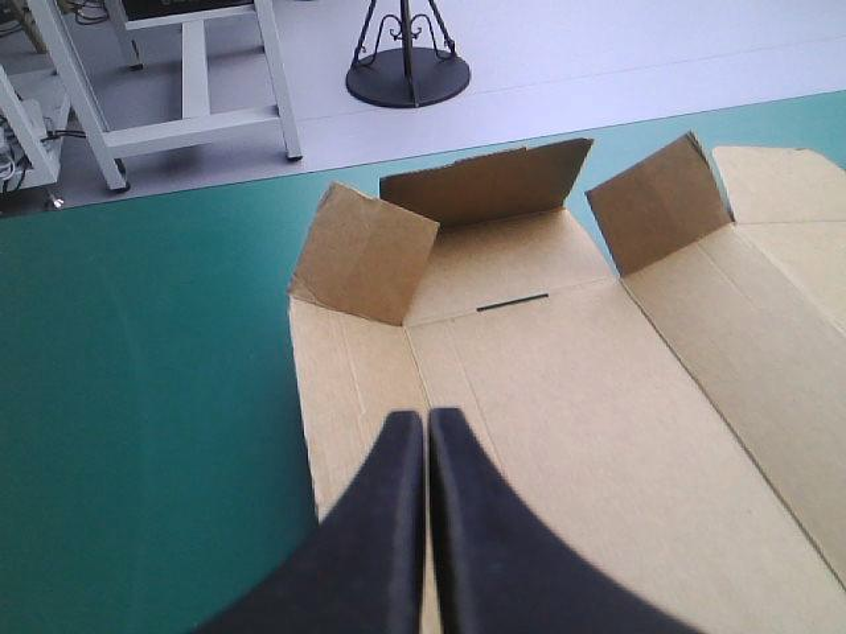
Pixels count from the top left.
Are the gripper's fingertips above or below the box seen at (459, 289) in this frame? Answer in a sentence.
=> The gripper's fingertips appear below the box seen at (459, 289) in the frame.
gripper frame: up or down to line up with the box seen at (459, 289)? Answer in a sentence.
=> For pointing at the box seen at (459, 289), the required vertical shift in the gripper's frame is down.
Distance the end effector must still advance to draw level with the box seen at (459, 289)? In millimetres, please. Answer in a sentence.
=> The along-axis distance from the fingertips to the box seen at (459, 289) works out to 390 millimetres.
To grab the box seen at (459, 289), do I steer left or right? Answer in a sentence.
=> Measured against the claw, the box seen at (459, 289) lies right.
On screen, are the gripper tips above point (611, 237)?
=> No.
